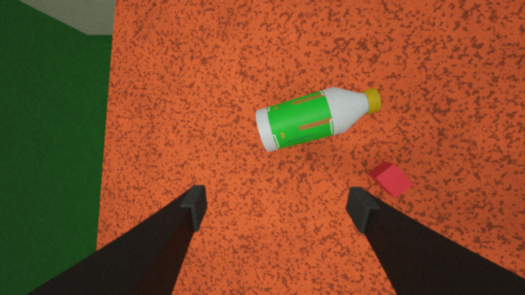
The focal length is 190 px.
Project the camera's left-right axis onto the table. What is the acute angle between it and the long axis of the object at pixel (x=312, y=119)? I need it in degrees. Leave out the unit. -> 15
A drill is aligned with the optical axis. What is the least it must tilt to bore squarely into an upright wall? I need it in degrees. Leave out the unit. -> 78
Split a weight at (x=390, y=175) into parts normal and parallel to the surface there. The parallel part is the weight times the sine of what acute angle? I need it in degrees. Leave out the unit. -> 0
